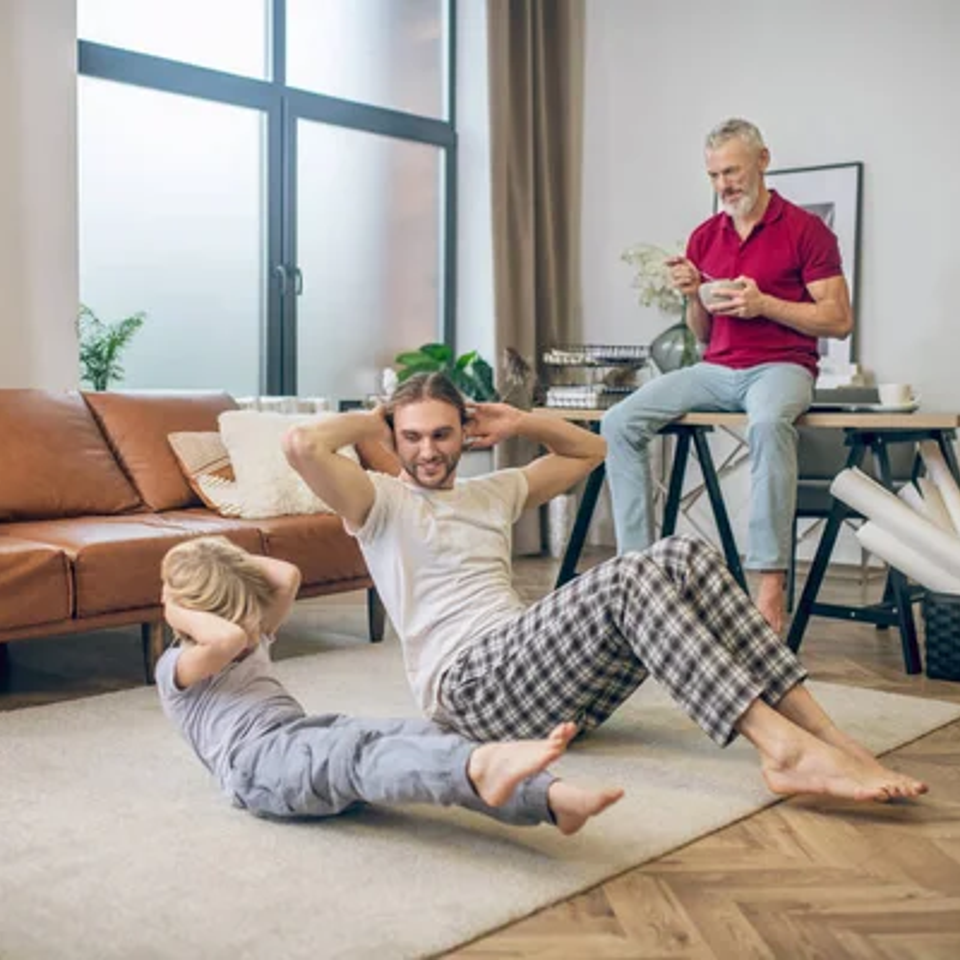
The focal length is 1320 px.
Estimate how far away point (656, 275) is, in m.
5.365
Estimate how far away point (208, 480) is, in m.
3.961
